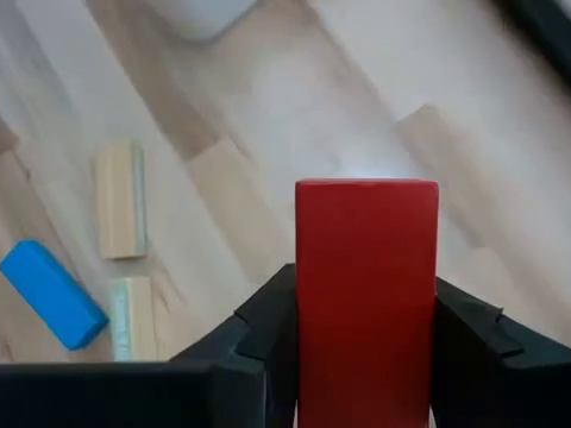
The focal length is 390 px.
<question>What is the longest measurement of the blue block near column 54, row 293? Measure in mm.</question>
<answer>about 81 mm</answer>
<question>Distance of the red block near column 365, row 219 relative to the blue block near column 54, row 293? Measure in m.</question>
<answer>about 0.247 m</answer>
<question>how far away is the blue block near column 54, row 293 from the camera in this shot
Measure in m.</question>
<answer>about 0.244 m</answer>
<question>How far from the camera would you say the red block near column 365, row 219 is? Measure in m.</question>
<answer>about 0.081 m</answer>
